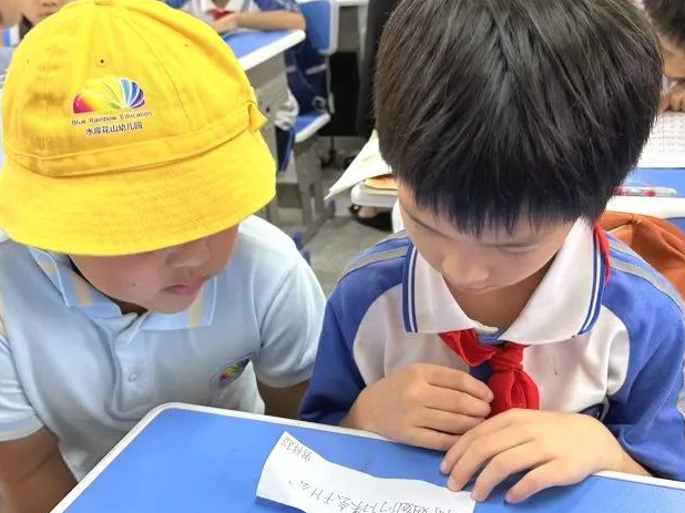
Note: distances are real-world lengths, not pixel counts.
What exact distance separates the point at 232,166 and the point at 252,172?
2 centimetres

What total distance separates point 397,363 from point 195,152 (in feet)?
0.95

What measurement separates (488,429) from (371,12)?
2.07 metres

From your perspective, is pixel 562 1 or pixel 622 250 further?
pixel 622 250

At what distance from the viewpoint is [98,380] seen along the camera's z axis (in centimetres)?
91

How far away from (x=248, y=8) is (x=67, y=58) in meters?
2.36

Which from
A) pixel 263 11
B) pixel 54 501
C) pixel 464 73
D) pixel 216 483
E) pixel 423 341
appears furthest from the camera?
pixel 263 11

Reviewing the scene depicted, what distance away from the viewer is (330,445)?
0.72 m

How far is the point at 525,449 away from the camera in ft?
2.10

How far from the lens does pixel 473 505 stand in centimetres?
63

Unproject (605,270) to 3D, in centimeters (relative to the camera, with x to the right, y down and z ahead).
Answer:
(23, 1, 73)

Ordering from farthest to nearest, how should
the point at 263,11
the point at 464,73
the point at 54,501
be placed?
the point at 263,11
the point at 54,501
the point at 464,73

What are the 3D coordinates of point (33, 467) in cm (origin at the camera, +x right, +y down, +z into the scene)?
(-36, 25, 97)

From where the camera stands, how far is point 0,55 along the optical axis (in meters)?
1.30

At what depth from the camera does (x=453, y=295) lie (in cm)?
77

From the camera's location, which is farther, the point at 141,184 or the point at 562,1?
the point at 141,184

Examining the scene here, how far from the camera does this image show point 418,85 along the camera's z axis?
23.8 inches

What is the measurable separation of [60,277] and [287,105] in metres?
1.92

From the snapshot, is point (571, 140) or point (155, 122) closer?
point (571, 140)

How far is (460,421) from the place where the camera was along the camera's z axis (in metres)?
0.68

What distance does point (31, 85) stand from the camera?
693 mm

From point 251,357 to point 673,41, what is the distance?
1077 mm

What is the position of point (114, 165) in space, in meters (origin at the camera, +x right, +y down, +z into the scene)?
(-0.19, -0.08, 0.70)
